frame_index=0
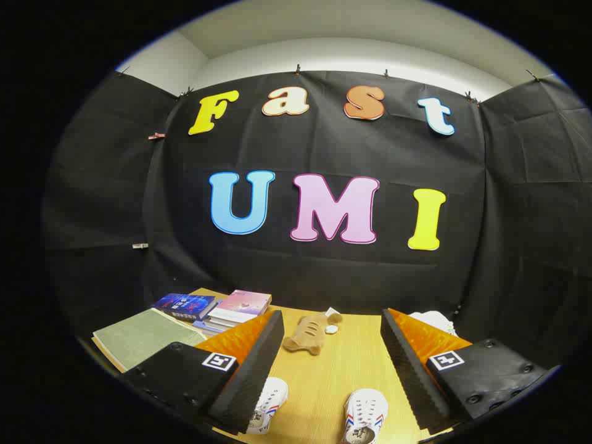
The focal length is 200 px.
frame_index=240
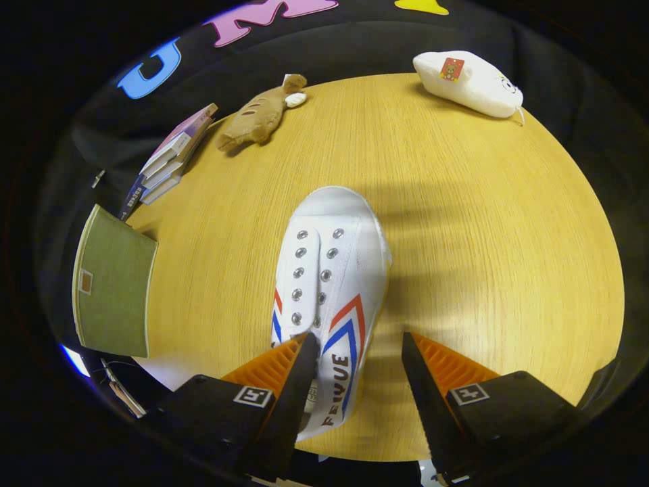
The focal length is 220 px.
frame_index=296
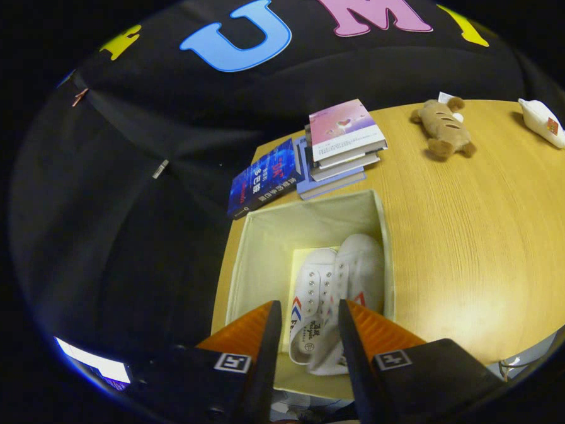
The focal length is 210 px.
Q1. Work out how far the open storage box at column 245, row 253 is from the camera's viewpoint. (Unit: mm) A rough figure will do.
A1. Maybe 293 mm.

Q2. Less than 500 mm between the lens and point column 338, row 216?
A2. yes

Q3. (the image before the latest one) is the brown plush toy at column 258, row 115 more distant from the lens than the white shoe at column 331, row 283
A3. yes

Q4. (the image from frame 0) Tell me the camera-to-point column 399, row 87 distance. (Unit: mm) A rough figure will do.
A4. 781 mm.

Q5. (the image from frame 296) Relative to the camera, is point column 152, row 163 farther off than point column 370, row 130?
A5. yes

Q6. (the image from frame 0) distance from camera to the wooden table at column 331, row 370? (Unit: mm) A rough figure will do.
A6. Approximately 376 mm.

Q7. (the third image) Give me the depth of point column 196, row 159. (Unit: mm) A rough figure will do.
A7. 934 mm.

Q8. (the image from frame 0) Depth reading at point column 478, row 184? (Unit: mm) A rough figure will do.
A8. About 697 mm.

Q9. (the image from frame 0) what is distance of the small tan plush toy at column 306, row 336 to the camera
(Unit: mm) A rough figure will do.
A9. Its depth is about 493 mm.

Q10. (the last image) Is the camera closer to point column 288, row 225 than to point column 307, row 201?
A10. no

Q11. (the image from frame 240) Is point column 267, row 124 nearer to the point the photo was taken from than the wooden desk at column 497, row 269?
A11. no

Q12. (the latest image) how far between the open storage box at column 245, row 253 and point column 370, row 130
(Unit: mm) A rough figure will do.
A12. Roughly 376 mm in a straight line.

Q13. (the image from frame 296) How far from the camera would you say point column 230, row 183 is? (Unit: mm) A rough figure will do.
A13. Its depth is about 1076 mm.

